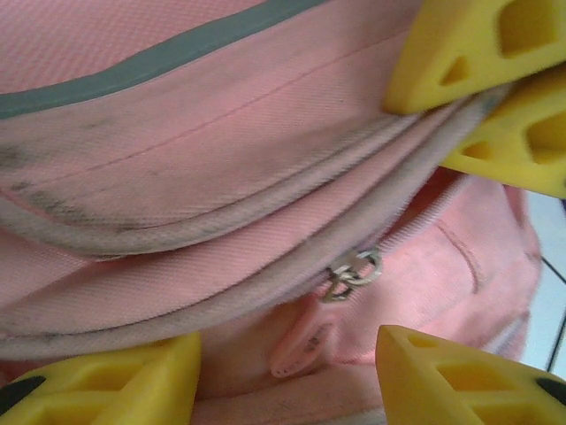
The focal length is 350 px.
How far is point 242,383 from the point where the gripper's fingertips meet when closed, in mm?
18

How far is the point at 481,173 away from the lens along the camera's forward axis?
0.275 ft

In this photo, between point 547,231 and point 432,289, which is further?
point 547,231

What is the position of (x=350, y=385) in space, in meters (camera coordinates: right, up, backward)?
(0.020, -0.048, -0.098)

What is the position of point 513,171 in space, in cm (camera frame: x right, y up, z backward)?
(5.5, 1.0, -8.2)

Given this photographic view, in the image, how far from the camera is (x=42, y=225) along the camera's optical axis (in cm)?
7.4

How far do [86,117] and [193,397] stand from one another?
0.246 ft

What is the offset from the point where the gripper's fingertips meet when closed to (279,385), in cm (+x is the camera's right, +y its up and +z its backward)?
(-0.2, -1.4, -0.4)

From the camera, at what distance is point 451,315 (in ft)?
0.38

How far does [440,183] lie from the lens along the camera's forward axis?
10.9 cm

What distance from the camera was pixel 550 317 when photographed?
24.9 centimetres

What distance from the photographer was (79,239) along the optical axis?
0.242 ft

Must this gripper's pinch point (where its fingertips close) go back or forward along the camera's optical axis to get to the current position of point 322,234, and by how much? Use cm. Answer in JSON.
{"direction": "back", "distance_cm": 2.0}

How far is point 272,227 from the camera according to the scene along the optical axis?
0.07 metres

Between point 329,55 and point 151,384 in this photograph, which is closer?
point 151,384

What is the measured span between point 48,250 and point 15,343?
0.02 metres

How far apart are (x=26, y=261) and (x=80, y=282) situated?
1.4cm

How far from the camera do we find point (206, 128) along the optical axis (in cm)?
9.0

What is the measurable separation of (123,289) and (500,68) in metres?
0.09

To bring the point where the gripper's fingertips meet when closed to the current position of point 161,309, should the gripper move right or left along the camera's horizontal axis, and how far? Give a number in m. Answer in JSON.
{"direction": "left", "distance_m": 0.026}

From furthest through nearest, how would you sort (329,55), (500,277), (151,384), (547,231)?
(547,231) → (500,277) → (329,55) → (151,384)

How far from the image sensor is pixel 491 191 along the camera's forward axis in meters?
0.13

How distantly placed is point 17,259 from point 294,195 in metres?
0.06

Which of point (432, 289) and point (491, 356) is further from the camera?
point (432, 289)

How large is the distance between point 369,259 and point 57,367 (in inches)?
2.70

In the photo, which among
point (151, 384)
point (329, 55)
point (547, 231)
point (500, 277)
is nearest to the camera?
point (151, 384)

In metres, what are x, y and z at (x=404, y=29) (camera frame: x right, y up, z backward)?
(0.038, 0.057, -0.107)
